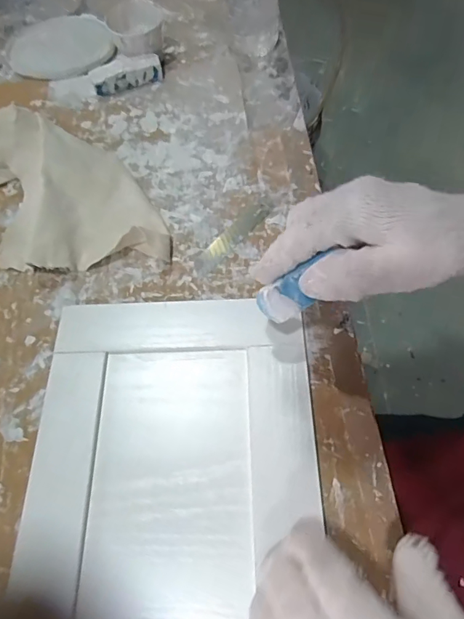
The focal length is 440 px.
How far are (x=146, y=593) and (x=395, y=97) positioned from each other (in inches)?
72.54

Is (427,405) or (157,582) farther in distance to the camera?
(427,405)

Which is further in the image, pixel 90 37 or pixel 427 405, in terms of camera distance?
pixel 427 405

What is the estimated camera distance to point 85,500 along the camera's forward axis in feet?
0.87

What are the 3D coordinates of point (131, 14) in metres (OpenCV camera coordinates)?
(-0.109, -0.319, 0.479)

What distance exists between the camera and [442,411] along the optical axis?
1.08 metres

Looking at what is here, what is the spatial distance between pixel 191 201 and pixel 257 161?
7.5 cm

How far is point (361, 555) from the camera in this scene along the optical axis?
10.09 inches

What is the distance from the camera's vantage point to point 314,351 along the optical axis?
32.0 centimetres

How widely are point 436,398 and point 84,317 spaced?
39.50 inches

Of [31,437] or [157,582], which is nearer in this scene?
[157,582]

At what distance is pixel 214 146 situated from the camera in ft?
1.40

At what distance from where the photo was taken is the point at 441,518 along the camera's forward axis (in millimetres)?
348

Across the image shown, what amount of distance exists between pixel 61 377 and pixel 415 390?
0.99 m

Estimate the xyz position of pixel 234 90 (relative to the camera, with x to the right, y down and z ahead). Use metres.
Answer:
(0.003, -0.231, 0.466)

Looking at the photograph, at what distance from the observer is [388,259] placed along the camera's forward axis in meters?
0.24

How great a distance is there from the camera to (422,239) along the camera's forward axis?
0.23 m

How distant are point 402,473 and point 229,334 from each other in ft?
0.65

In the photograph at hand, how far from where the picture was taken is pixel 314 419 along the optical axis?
0.946 feet

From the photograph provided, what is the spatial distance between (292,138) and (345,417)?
0.27 metres

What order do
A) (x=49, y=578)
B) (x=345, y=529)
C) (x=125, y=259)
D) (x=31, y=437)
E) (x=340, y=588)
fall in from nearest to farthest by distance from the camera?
(x=340, y=588) < (x=49, y=578) < (x=345, y=529) < (x=31, y=437) < (x=125, y=259)

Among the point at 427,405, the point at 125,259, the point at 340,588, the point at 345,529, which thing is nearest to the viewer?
the point at 340,588

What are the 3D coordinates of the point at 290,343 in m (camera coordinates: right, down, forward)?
(0.041, 0.024, 0.308)
